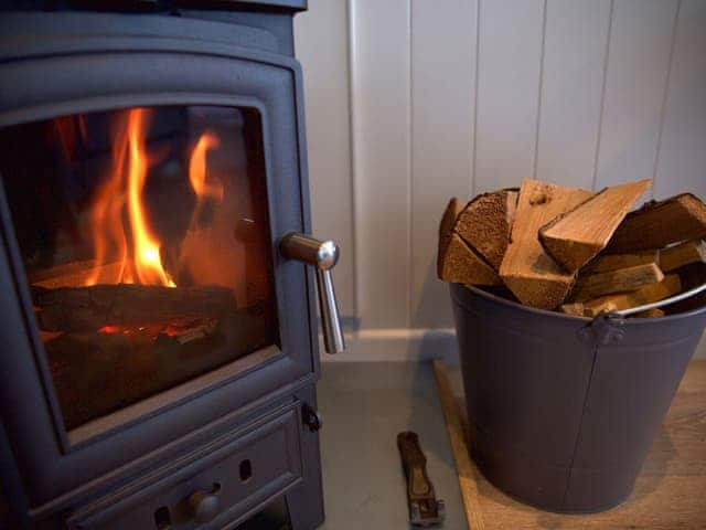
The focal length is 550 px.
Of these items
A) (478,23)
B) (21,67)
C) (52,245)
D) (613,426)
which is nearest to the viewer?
(21,67)

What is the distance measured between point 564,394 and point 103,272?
650 mm

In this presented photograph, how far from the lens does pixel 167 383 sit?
0.67 meters

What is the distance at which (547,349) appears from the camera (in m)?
0.79

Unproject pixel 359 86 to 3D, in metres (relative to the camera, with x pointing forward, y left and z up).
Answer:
(1.16, -0.01, 0.37)

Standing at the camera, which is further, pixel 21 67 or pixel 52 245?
pixel 52 245

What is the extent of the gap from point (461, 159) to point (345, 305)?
426 millimetres

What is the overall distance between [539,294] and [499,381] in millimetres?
172

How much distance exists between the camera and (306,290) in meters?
0.76

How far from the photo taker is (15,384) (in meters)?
0.52

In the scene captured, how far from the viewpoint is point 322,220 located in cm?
125

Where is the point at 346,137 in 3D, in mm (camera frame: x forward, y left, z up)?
(1188, 13, 274)

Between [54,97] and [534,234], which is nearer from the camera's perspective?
[54,97]

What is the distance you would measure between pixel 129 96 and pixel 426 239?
0.83m

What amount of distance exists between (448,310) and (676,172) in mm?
584

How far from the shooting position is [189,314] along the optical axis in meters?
0.70

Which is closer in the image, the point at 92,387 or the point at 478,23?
the point at 92,387

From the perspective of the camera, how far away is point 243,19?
2.02ft

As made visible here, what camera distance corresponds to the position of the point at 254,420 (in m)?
0.74

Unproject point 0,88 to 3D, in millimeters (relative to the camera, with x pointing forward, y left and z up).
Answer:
(466, 297, 148)

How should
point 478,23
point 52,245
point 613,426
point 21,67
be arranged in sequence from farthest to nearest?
point 478,23
point 613,426
point 52,245
point 21,67

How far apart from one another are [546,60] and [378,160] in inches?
15.7

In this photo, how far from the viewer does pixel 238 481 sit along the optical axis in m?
0.76
